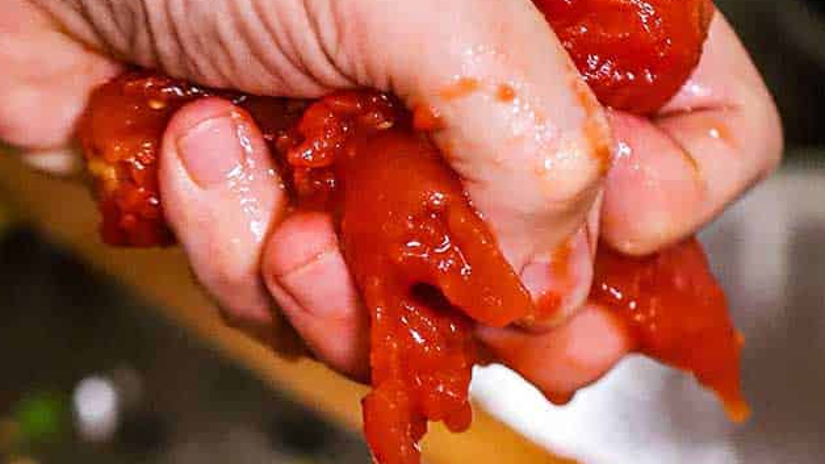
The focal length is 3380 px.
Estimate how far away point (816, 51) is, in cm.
60.7
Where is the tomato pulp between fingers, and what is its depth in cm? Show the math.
Pixel: (434, 210)
Edge pixels: (107, 241), (694, 69)
Apparent size = sqrt((694 - 107)^2 + (241 - 69)^2) = 612 px
Physical size: about 7.7 cm
Distance = focal length * physical size / apparent size = 3380 * 7.7 / 612 = 42.5 cm
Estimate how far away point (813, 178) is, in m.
0.612
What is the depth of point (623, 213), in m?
0.445
